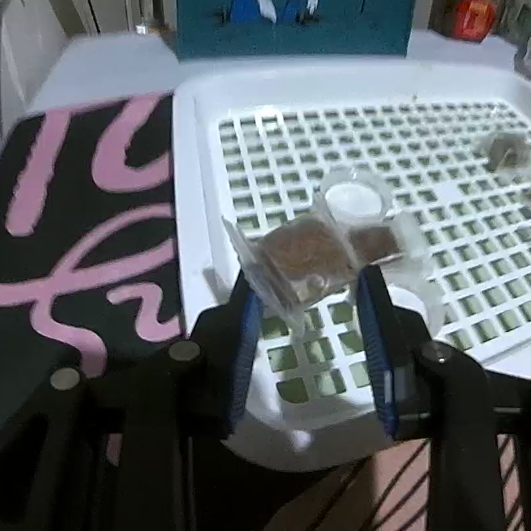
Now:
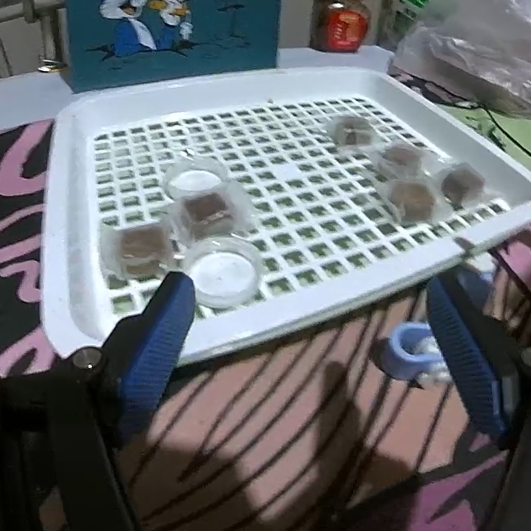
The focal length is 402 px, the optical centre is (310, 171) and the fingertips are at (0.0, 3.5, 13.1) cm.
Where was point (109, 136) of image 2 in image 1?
[235, 123]
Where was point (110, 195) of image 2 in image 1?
[249, 204]
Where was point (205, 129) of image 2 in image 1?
[349, 127]
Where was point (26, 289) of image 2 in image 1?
[146, 323]
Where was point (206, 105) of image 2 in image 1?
[346, 96]
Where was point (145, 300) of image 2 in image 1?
[309, 351]
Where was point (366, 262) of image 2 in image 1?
out of view
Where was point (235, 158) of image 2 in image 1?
[388, 168]
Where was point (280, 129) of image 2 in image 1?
[430, 135]
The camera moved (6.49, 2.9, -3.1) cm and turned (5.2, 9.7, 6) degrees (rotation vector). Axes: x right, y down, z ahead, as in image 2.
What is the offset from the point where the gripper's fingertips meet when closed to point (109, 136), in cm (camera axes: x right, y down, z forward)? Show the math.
Match in image 1: (235, 123)
Lens distortion: too large to triangulate
Estimated depth ≈ 30.6 cm
Right of the camera ≈ -16.9 cm
Down from the camera ≈ -3.0 cm
Offset = (right, down, depth) − fingertips = (-16.9, -3.0, 30.6) − (0.0, 3.5, 13.1) = (-16.9, -6.5, 17.5) cm
Would closing now pinch that exact spot? no
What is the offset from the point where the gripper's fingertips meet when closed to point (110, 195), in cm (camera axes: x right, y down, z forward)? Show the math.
Match in image 1: (249, 204)
Lens distortion: too large to triangulate
Estimated depth ≈ 24.4 cm
Right of the camera ≈ -13.4 cm
Down from the camera ≈ 1.6 cm
Offset = (right, down, depth) − fingertips = (-13.4, 1.6, 24.4) − (0.0, 3.5, 13.1) = (-13.4, -1.9, 11.3) cm
Would closing now pinch that exact spot? no
